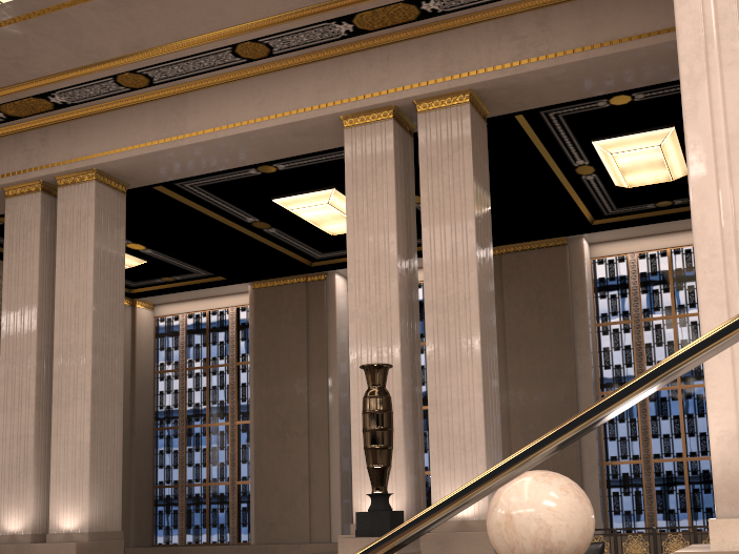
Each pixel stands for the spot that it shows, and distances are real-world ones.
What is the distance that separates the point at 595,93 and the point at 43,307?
8.48 metres

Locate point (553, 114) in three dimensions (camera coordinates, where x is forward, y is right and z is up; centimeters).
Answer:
(1281, 251, 220)

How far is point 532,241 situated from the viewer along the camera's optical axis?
1798cm

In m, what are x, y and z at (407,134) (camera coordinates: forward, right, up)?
(12.54, 0.51, 1.88)

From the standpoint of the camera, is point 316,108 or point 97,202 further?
point 97,202

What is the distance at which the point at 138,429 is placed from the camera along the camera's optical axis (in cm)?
2108

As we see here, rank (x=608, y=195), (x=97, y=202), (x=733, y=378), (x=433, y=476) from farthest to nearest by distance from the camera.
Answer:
(x=608, y=195) > (x=97, y=202) > (x=433, y=476) > (x=733, y=378)

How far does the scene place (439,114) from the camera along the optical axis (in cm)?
1186

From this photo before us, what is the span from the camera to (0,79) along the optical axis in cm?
1339

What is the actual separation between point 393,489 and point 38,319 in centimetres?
627

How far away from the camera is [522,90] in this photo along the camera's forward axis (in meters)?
11.8

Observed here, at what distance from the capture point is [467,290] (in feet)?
36.6

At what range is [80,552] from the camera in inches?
490

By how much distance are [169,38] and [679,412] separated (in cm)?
1088

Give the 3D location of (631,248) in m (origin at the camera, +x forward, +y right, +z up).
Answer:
(17.82, 5.05, 0.55)

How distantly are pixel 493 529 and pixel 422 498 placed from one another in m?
7.43

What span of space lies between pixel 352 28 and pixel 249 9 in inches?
50.6

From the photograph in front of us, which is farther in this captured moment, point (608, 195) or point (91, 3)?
point (608, 195)

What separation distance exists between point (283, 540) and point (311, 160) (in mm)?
8565

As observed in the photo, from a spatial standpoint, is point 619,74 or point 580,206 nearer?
point 619,74

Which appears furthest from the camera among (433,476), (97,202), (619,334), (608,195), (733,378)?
(619,334)

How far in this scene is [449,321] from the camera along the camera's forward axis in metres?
11.2

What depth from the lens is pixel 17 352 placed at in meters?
13.9
